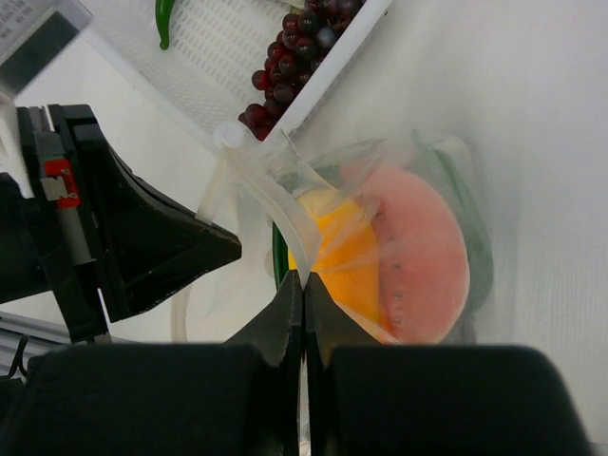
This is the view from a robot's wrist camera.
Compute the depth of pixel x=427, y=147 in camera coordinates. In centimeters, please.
36.4 centimeters
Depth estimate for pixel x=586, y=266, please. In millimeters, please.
317 millimeters
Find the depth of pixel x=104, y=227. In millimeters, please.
164 millimeters
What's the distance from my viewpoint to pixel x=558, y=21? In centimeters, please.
33.2 centimeters
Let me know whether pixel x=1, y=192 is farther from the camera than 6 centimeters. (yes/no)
yes
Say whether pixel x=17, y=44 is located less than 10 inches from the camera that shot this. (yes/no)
yes
